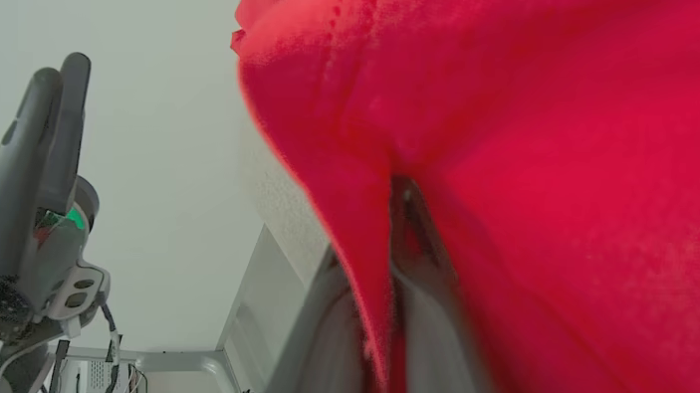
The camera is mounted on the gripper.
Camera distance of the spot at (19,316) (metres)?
0.207 metres.
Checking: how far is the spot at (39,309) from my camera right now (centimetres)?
21.9 centimetres.
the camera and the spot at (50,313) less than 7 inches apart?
No.
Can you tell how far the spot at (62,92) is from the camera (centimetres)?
18.7 centimetres.
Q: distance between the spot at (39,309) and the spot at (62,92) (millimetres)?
98 millimetres.
